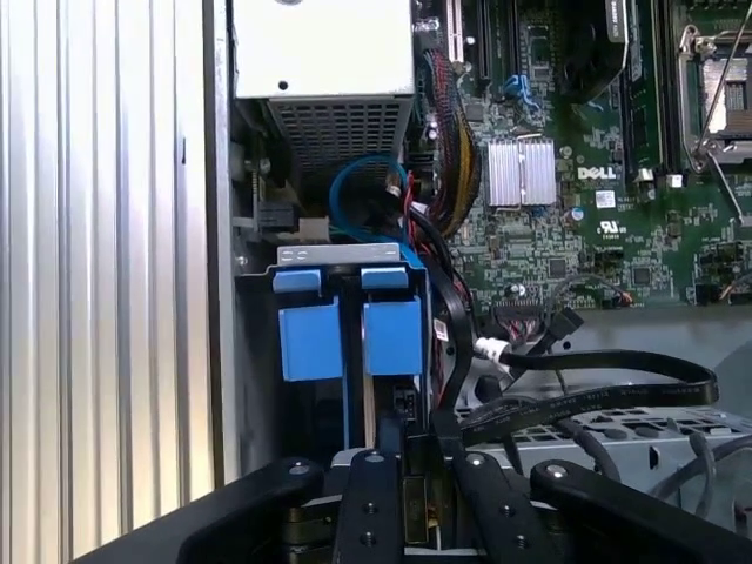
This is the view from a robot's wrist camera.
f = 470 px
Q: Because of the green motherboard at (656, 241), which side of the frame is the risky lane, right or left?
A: Right
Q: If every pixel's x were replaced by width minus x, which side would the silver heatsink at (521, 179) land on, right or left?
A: Left
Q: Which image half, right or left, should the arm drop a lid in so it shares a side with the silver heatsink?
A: Right
